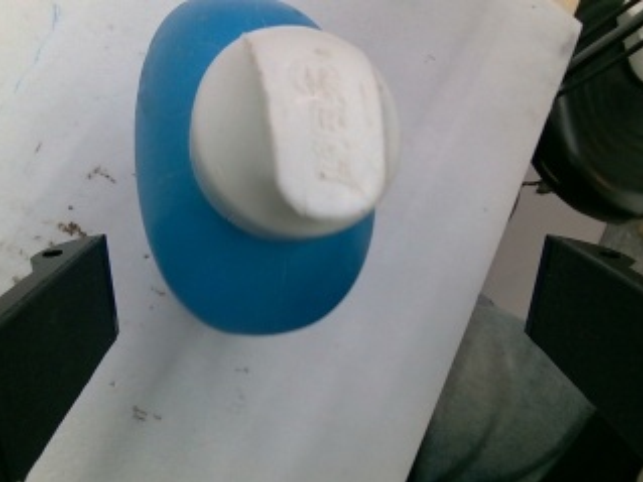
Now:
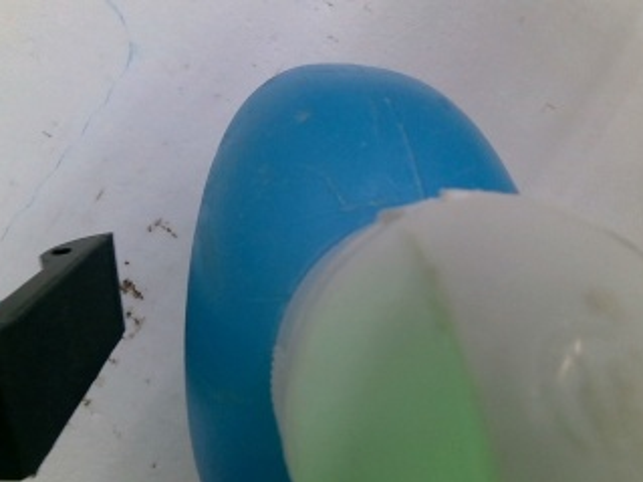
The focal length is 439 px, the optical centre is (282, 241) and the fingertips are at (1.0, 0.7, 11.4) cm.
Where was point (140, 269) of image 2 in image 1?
[83, 213]
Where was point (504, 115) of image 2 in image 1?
[395, 66]
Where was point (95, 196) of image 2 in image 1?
[34, 149]
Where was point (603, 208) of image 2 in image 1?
[478, 141]
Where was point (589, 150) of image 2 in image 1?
[465, 94]
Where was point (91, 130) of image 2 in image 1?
[24, 87]
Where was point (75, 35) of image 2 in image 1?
out of view
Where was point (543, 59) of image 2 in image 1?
[423, 18]
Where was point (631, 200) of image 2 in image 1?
[500, 134]
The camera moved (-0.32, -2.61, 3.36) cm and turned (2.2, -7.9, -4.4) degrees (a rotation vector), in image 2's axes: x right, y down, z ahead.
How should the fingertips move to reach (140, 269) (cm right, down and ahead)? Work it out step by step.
Same point in image 1: (83, 213)
Lens distortion: small
Corrected for the turn = (83, 213) rotated by (-2.2, 7.9, 4.4) degrees = (154, 219)
Parallax in y = 219 - 269 = -50 px
Pixels from centre = 219 - 241 = -22 px
Depth = (focal length · move down - pixels from centre · move ahead) / parallax = (439 · (-2.61) - (-22) · 3.36) / (-50) = (-1145.79 - (-73.92)) / (-50) = -1071.87 / (-50) = 21.4 cm
Right of the camera = (x - centre x) · depth / focal length = (140 - 282) · 21.4 / 439 = -6.9 cm
Down from the camera = (y - centre y) · depth / focal length = (269 - 241) · 21.4 / 439 = 1.4 cm
From the fingertips = (right, down, depth) - fingertips = (-6.9, 1.4, 21.4) - (1.0, 0.7, 11.4) = (-7.9, 0.7, 10.0) cm
If I closed now, would that point be between the fingertips? no
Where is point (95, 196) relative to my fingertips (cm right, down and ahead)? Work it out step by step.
Same point in image 1: (34, 149)
Lens distortion: small
Corrected for the turn = (34, 149) rotated by (-2.2, 7.9, 4.4) degrees = (116, 156)
Parallax in y = 156 - 196 = -40 px
Pixels from centre = 156 - 241 = -85 px
Depth = (focal length · move down - pixels from centre · move ahead) / parallax = (439 · (-2.61) - (-85) · 3.36) / (-40) = (-1145.79 - (-285.6)) / (-40) = -860.19 / (-40) = 21.5 cm
Right of the camera = (x - centre x) · depth / focal length = (95 - 282) · 21.5 / 439 = -9.2 cm
Down from the camera = (y - centre y) · depth / focal length = (196 - 241) · 21.5 / 439 = -2.2 cm
From the fingertips = (right, down, depth) - fingertips = (-9.2, -2.2, 21.5) - (1.0, 0.7, 11.4) = (-10.2, -2.9, 10.1) cm
If I closed now, would that point be between the fingertips? no
